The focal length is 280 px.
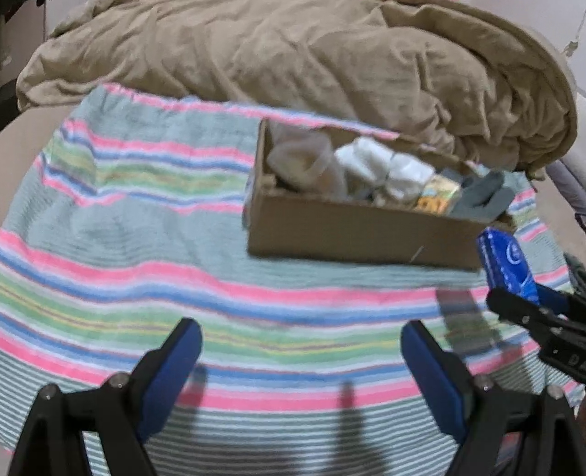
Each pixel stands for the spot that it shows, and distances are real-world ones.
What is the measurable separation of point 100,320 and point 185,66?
0.38m

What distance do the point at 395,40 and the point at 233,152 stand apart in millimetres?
329

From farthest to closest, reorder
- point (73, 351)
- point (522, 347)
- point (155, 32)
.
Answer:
point (155, 32) → point (522, 347) → point (73, 351)

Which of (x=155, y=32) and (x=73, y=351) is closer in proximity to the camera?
(x=73, y=351)

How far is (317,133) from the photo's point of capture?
214 mm

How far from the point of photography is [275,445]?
134mm

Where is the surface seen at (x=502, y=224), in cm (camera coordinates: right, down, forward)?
(19.9, -1.5, 21.4)

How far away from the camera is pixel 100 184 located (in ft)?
0.85

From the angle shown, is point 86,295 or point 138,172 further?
point 138,172

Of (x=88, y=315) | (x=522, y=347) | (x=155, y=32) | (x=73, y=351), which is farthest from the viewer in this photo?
(x=155, y=32)

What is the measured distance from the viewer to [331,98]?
386mm

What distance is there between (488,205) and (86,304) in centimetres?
39.2

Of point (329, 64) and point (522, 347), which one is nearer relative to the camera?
point (522, 347)

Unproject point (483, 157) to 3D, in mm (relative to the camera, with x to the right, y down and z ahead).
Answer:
(390, -170, 467)

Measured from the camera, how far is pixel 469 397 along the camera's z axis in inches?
2.44

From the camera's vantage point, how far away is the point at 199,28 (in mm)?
359

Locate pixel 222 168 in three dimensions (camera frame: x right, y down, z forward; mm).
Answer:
(-78, -77, 297)

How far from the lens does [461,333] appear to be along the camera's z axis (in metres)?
0.21

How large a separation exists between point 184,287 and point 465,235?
23.0 centimetres

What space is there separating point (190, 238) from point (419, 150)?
0.26m

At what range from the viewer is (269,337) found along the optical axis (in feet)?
0.59

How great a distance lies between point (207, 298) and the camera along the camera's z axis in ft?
0.59

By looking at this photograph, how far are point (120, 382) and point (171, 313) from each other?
3.91 inches
